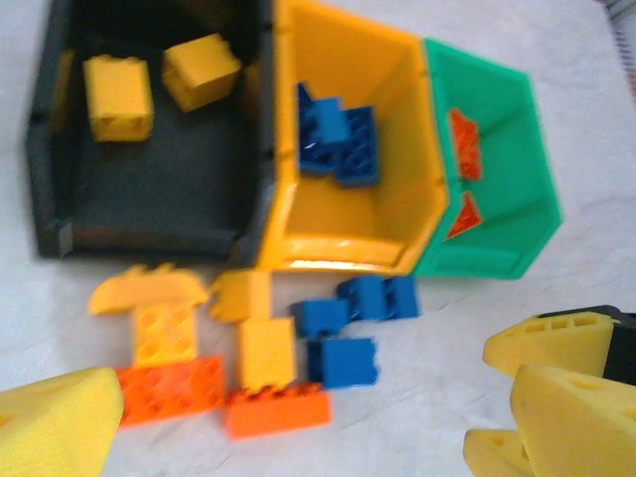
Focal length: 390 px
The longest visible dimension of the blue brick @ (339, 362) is 1.8 in.
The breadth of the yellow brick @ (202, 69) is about 2.1 in.
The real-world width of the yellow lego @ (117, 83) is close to 1.4 in.
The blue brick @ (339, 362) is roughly 1.2 in across.
